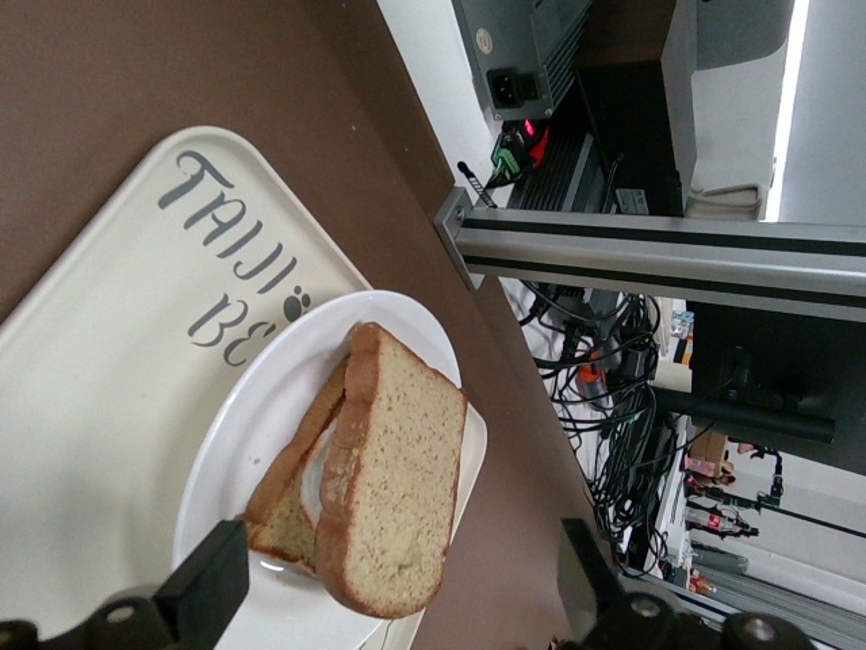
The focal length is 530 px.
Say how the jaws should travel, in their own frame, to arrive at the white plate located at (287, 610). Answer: 3.2 inches left, 4.7 inches down, 5.6 inches forward
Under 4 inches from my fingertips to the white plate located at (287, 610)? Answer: no
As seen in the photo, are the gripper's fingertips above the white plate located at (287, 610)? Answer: yes
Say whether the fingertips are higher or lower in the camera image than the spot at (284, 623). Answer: higher
